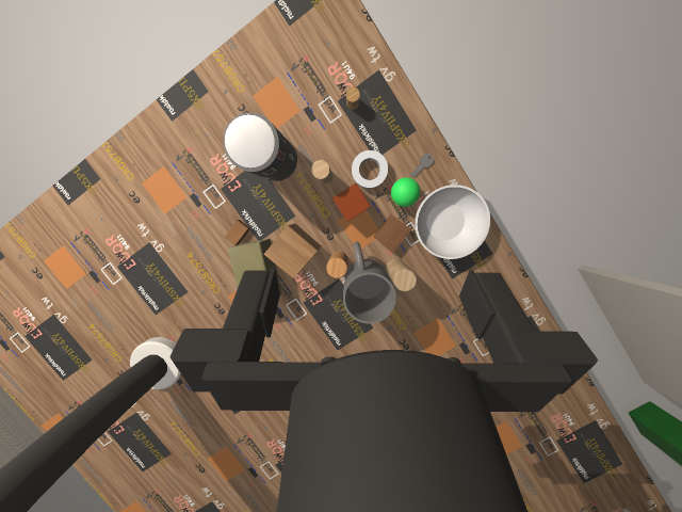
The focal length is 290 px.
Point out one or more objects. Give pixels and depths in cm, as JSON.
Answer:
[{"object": "block", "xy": [351, 202], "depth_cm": 41.8}, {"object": "mug", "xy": [368, 290], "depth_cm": 47.6}, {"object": "cube", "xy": [292, 250], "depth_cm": 41.7}, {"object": "can", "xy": [259, 147], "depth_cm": 33.2}, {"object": "ball", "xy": [405, 192], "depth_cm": 41.1}, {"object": "cylinder", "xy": [401, 275], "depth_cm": 38.4}]

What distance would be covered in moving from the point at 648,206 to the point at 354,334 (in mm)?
1644

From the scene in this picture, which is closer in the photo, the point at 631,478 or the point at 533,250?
the point at 631,478

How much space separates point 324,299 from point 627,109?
164.7 centimetres

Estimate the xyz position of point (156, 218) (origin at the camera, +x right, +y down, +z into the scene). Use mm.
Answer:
(-305, -62, 474)

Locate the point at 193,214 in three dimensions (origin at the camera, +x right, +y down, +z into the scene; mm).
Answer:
(-241, -67, 471)

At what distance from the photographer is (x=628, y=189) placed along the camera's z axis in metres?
1.305

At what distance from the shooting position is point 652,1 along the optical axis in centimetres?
118.6

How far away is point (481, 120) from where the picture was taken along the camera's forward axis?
1.284m

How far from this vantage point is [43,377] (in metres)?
0.530

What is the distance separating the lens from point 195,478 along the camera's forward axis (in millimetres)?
552

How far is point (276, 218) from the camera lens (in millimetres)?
467

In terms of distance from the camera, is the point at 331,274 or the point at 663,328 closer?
the point at 331,274

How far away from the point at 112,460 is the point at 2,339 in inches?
11.74

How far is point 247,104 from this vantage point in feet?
1.445

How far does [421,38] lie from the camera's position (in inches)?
48.88

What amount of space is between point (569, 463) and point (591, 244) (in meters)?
1.210

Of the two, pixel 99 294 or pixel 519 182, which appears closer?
pixel 99 294
